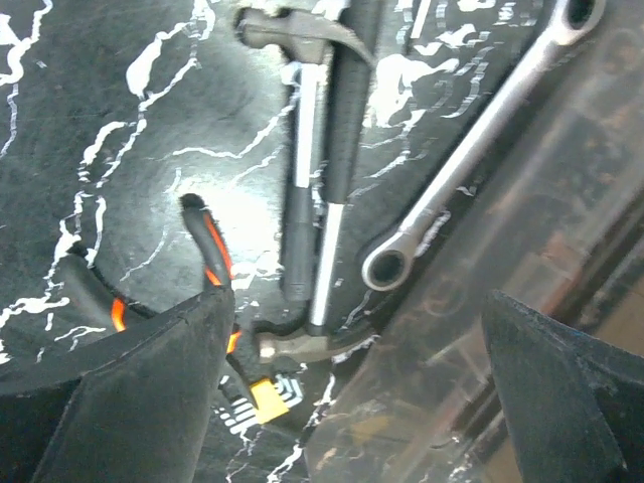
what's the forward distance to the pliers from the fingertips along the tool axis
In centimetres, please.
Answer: ~4.2 centimetres.
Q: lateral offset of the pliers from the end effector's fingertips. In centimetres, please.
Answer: 13.7 centimetres to the left.
